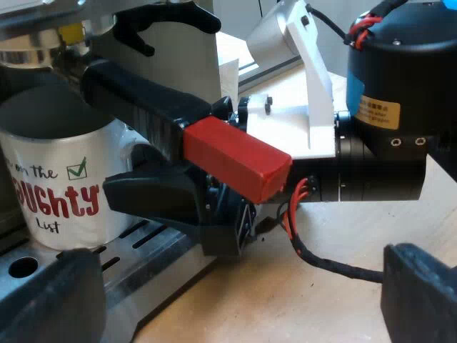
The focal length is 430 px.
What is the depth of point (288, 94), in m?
0.653
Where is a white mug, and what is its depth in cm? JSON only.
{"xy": [57, 186], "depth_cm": 27.2}
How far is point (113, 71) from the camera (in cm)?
21.9
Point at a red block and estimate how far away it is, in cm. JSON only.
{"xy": [236, 157], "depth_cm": 17.6}
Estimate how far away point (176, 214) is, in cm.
24.4
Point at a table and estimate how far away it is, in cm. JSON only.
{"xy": [286, 308], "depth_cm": 35.0}
